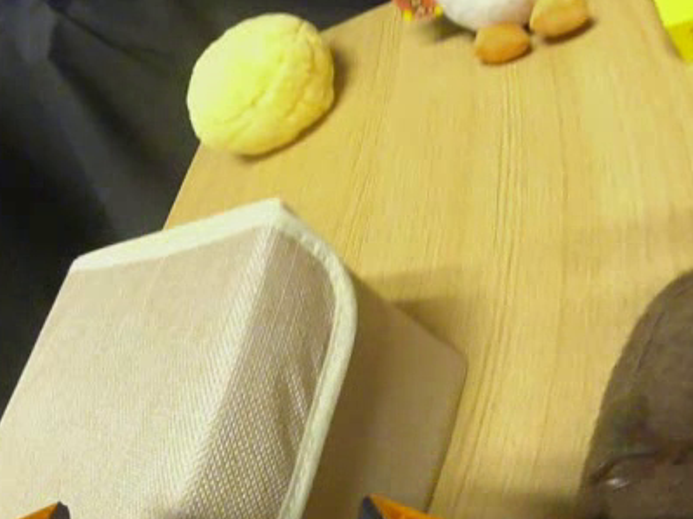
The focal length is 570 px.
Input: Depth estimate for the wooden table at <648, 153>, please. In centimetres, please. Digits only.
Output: 32
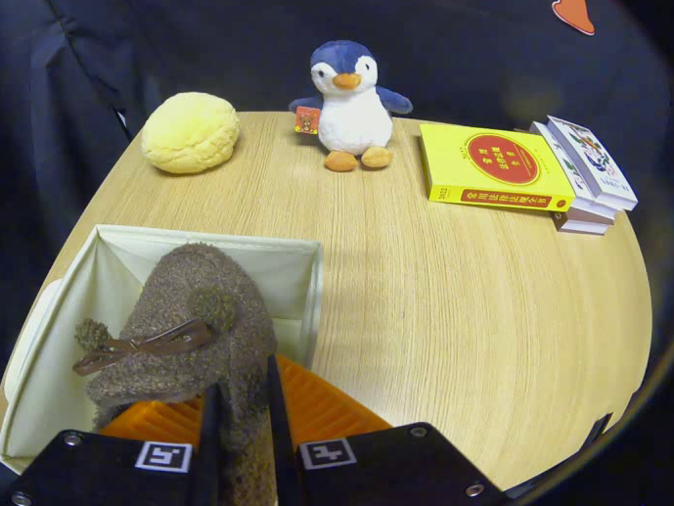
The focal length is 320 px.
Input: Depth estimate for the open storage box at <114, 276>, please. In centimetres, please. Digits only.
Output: 24
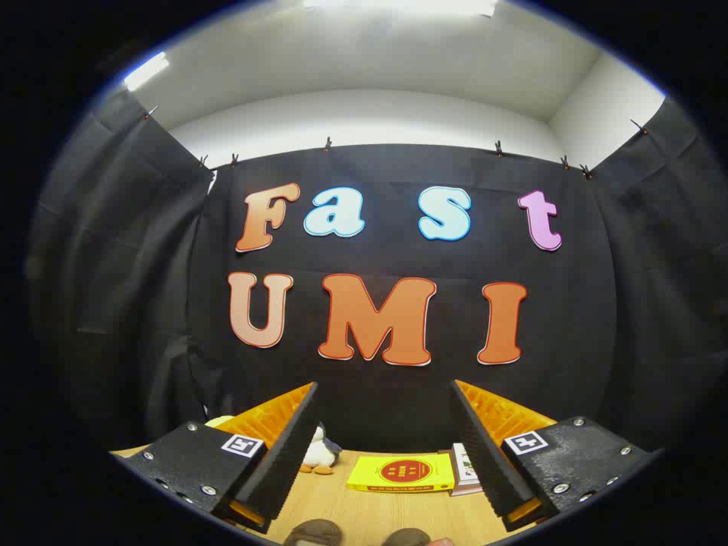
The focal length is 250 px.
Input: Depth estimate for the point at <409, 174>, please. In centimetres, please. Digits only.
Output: 90
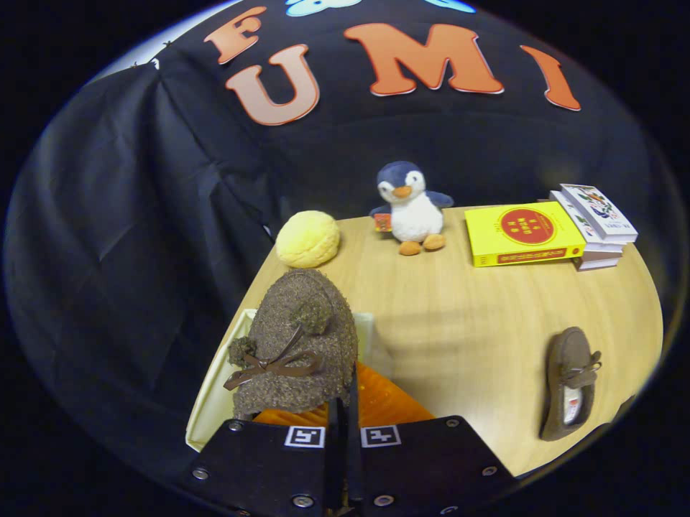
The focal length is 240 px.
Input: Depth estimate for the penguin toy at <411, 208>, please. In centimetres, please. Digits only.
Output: 48
